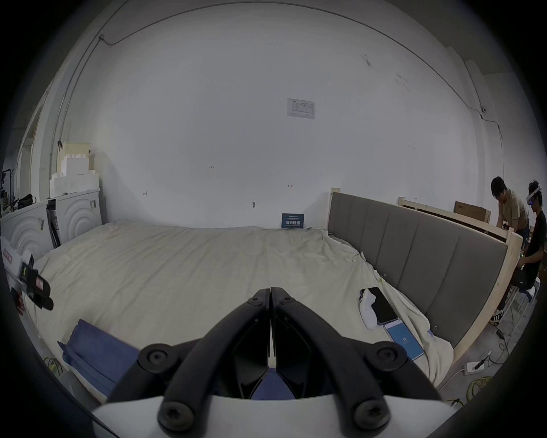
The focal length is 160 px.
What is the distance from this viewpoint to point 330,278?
0.57 metres

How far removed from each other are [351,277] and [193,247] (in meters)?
0.77

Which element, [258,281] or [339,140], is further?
[339,140]

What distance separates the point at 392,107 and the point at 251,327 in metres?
1.96

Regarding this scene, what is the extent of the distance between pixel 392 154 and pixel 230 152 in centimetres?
145.8

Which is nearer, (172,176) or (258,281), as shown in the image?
(258,281)

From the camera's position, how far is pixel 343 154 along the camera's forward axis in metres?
1.17

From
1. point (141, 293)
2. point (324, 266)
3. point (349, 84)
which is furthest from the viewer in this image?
point (349, 84)

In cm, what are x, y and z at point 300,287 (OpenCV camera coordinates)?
(9.3, 23.5, 52.4)

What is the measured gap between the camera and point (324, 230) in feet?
3.93

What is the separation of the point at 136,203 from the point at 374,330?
1.78 m

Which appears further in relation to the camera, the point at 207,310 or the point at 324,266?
the point at 324,266

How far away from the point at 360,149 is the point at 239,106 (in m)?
1.04

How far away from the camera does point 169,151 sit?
1058 millimetres

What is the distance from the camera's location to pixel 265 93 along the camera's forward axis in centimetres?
101.1

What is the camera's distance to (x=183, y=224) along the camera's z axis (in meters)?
1.20

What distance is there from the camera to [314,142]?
113.8cm

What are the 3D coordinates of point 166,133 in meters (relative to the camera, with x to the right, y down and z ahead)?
(-0.877, -0.698, 1.017)

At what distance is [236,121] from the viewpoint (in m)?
1.06

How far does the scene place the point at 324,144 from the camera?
114.5 cm

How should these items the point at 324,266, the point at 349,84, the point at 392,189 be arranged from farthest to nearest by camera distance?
the point at 392,189, the point at 349,84, the point at 324,266

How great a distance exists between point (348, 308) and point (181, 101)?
5.488ft

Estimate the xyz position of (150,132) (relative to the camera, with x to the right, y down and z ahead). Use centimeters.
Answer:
(-105.9, -74.2, 99.2)
